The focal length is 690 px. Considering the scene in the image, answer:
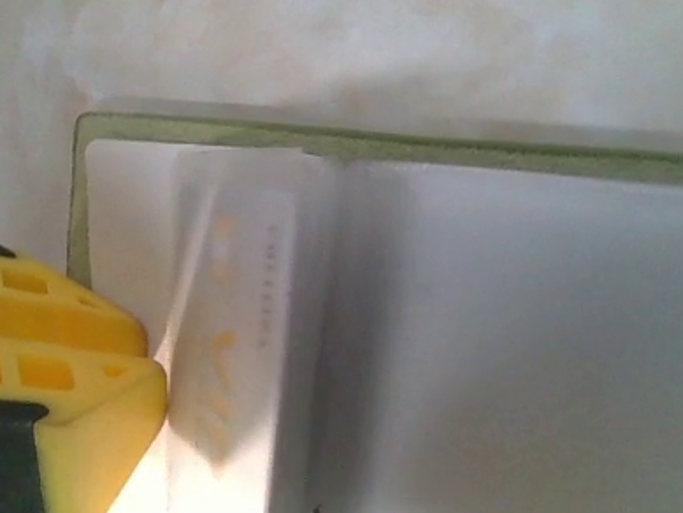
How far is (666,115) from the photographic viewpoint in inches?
3.92

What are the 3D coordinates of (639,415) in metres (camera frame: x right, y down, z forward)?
(0.042, 0.023, 0.100)

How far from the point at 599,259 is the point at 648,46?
0.099ft

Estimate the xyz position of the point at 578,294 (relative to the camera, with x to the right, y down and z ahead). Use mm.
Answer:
(35, 6, 105)

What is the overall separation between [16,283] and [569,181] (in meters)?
0.115

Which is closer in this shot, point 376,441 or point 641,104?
point 641,104

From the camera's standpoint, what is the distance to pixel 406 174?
12.1cm

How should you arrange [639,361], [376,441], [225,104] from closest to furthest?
[639,361]
[376,441]
[225,104]

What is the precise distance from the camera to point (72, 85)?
17.3 cm

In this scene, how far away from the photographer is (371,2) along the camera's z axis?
0.412 feet

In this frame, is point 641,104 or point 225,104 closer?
point 641,104

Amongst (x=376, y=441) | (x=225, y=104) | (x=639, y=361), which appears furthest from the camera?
(x=225, y=104)

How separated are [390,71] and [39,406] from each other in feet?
0.269

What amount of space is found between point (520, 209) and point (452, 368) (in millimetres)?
28

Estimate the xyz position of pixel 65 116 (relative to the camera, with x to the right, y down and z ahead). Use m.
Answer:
(-0.071, -0.036, 0.175)

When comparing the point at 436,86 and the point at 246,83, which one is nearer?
the point at 436,86

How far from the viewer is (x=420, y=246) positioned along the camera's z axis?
0.119 meters

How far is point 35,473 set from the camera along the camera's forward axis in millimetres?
106

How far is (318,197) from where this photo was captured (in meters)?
0.115

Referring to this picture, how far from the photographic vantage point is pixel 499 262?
0.366 ft

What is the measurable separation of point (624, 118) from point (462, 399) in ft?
0.160

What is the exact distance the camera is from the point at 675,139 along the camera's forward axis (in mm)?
99

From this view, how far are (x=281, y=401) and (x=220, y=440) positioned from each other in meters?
0.017
